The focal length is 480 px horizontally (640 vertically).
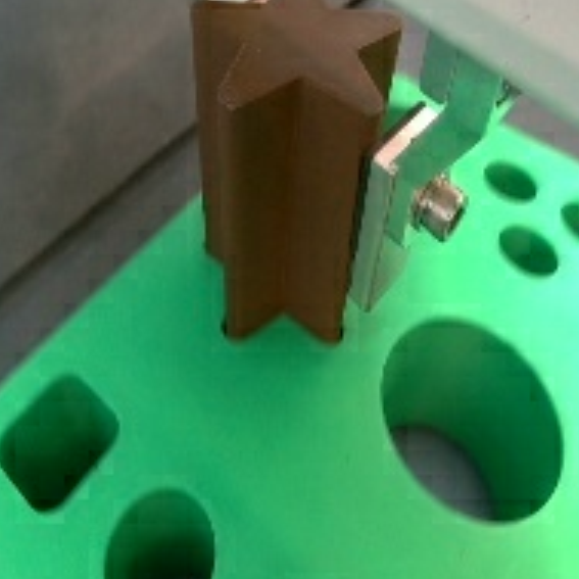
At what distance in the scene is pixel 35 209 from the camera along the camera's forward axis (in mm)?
230

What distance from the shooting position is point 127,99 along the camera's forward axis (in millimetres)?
265

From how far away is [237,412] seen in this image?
136mm

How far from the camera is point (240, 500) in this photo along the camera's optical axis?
0.12 m

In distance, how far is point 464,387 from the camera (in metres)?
0.17

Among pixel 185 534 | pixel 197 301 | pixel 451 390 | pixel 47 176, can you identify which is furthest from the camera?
pixel 47 176

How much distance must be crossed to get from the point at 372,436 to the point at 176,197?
0.552ft

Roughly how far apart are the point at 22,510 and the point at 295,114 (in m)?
0.10

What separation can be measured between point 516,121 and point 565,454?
234mm

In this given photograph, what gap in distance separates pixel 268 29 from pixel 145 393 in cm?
8.1

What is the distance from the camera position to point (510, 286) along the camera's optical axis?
168 mm

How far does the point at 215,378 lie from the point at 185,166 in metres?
0.16

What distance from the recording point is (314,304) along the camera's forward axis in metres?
0.14

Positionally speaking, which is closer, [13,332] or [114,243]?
[13,332]

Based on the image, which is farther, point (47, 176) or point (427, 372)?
point (47, 176)

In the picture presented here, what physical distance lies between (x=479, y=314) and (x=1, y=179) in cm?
21.2

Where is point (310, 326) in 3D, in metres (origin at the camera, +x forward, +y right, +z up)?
(0.150, 0.007, -0.009)

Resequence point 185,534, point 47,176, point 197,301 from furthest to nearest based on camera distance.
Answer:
point 47,176 > point 197,301 > point 185,534

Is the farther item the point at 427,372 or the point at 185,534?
the point at 427,372

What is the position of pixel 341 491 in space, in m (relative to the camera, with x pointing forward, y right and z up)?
(0.125, 0.014, -0.040)

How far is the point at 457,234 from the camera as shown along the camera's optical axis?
0.18 m

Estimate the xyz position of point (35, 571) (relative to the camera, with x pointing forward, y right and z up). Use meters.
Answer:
(0.110, -0.060, -0.050)

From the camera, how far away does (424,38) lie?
1.255 feet
